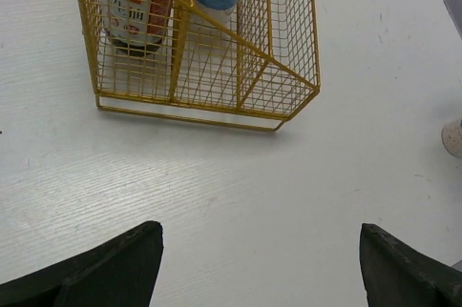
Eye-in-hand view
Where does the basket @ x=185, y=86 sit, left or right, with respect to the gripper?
left

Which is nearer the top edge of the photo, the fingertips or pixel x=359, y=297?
the fingertips

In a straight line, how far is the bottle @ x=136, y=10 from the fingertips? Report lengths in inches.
10.8

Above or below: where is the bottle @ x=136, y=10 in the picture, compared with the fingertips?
above

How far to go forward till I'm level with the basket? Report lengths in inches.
11.8

